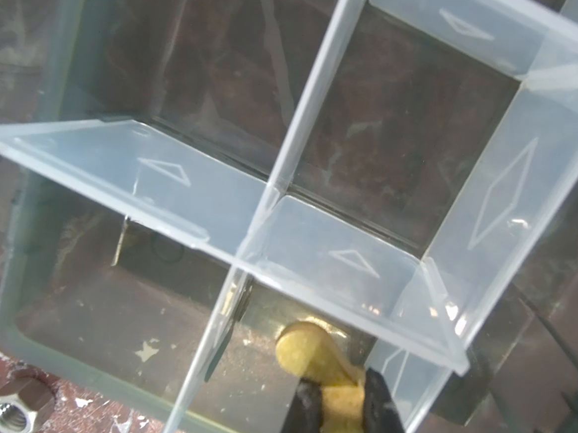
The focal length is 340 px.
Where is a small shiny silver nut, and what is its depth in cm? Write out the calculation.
Position in the image: (23, 402)
Edge pixels: (1, 387), (40, 426)
Apparent size = √((40 − 1)² + (426 − 387)²) = 55 px
True size ≈ 2.8 cm
Distance = focal length × true size / apparent size = 340 × 2.8 / 55 = 17.3 cm
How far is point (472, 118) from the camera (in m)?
0.13
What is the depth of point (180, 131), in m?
0.14
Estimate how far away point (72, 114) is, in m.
0.10
